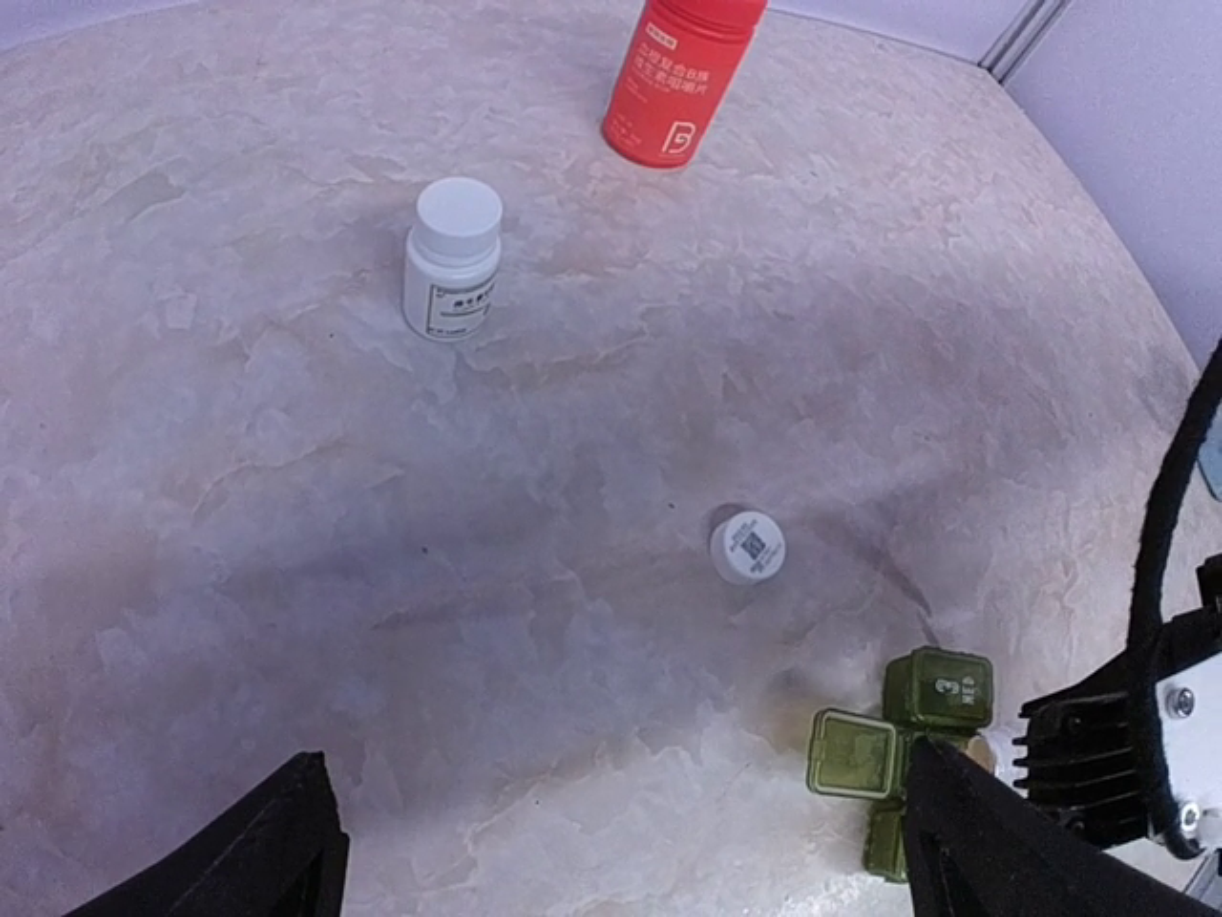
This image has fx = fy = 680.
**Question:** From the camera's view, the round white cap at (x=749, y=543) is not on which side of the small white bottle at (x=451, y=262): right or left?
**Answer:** left

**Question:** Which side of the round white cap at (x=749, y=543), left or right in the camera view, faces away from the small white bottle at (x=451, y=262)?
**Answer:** right

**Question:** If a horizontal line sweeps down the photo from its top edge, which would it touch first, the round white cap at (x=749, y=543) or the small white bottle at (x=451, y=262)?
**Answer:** the small white bottle

